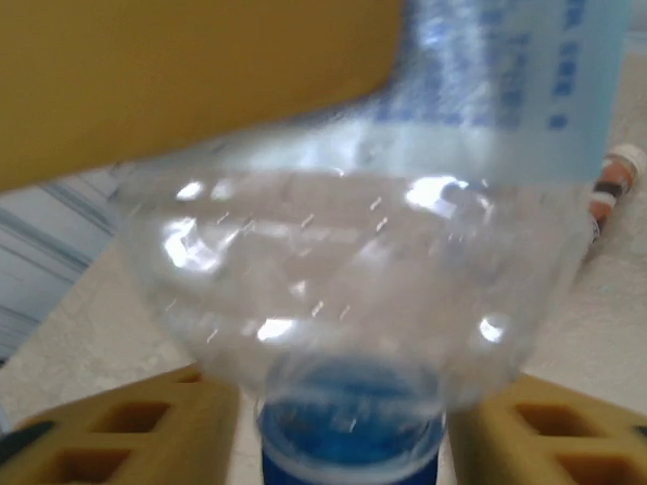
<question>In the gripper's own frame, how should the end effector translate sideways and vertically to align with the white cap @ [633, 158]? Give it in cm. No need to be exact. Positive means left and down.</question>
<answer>(-24, 4)</answer>
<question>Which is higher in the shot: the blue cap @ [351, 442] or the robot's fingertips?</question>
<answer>the robot's fingertips</answer>
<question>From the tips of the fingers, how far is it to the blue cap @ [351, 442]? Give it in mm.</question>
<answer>52</answer>
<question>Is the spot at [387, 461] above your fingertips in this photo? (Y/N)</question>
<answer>N</answer>
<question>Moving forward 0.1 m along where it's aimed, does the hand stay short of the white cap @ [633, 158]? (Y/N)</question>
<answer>Y</answer>
